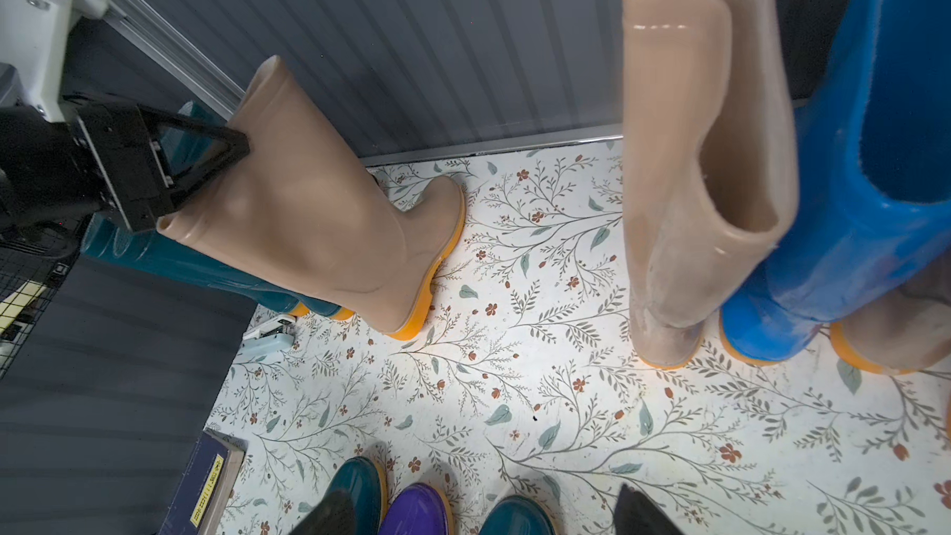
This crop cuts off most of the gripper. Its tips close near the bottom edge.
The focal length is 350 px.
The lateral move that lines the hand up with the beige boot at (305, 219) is 17.3 centimeters to the left.
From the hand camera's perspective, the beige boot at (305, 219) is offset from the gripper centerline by 1.1 centimeters up.
